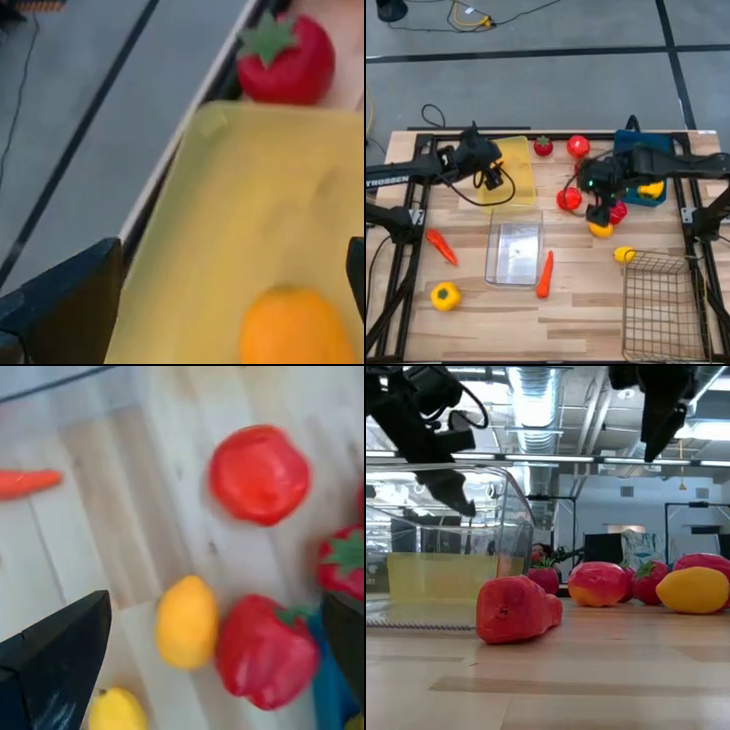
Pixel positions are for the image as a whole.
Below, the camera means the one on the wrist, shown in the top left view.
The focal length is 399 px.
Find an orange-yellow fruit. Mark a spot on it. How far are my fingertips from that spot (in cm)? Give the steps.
Where the fingertips would meet: pixel (235, 258), depth: about 11.0 cm
Orange-yellow fruit: pixel (300, 344), depth: about 19.3 cm
Ahead = object depth - fingertip depth = 19.3 - 11.0 = 8.3 cm
Right of the fingertips: about 4.0 cm
Down from the fingertips: about 5.7 cm
Total distance = sqrt(ahead^2 + right^2 + down^2) = sqrt(8.3^2 + 4.0^2 + 5.7^2) = 10.8 cm
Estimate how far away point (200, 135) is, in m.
0.270
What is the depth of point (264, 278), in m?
0.267
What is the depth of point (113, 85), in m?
1.801
